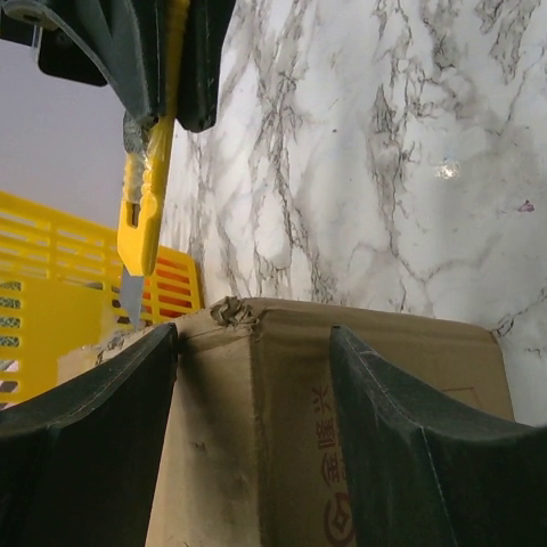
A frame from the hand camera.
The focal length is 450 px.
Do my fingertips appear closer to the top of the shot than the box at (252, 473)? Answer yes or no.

Yes

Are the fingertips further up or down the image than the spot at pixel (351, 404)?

Up

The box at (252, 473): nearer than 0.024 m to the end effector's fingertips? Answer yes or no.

No

